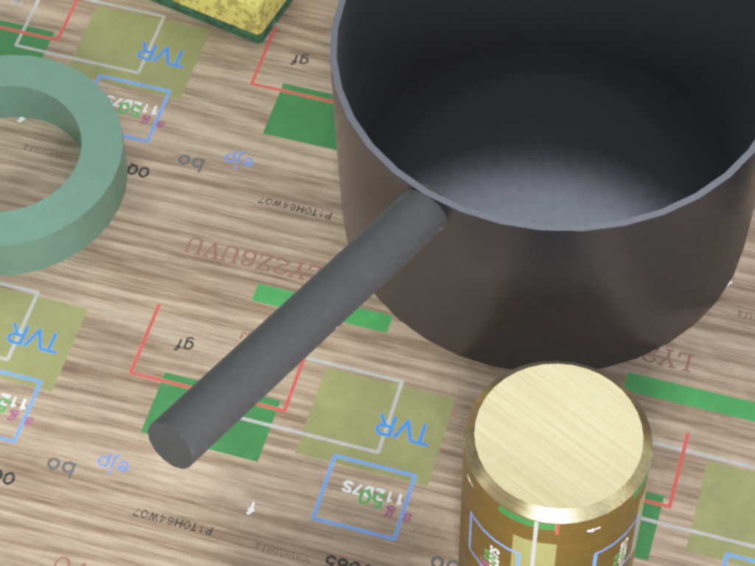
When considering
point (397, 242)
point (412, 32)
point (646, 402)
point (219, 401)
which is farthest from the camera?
point (412, 32)

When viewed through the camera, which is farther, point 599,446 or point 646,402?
point 646,402

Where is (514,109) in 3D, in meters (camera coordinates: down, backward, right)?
(-0.085, -1.121, 0.067)

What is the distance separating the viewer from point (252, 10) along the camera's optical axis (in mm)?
1130

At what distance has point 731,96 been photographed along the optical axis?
3.550 feet

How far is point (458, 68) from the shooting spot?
44.72 inches

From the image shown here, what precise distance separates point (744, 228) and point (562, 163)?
0.108m

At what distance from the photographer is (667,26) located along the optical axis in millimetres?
1099

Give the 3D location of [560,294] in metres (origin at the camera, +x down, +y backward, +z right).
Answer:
(0.005, -0.983, 0.079)

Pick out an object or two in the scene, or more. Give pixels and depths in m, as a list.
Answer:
- pot (523, 153): 1.105 m

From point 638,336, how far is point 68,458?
0.261m

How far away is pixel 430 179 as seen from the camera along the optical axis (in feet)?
3.599

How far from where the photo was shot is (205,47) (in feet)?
3.774

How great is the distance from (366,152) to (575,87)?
0.191 m

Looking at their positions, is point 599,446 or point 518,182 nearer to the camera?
point 599,446

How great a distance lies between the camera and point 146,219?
1090 mm

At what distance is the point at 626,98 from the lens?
112.4cm

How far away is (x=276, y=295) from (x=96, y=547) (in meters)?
0.152
